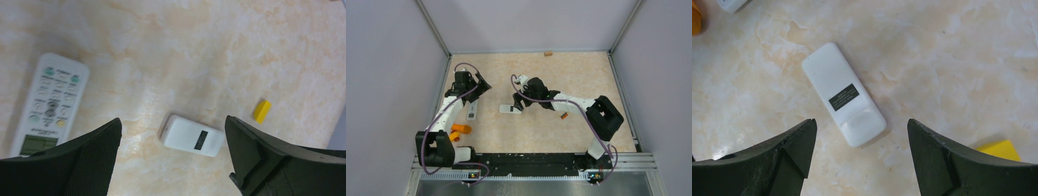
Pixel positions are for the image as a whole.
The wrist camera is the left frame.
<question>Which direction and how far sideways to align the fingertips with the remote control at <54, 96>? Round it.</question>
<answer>left: 13 cm</answer>
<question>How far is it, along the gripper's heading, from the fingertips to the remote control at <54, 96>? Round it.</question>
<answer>4 cm</answer>
